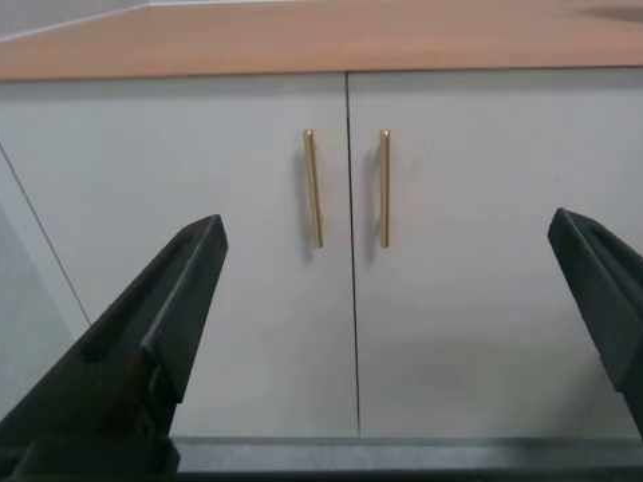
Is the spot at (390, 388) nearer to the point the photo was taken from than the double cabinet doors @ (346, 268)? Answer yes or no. no
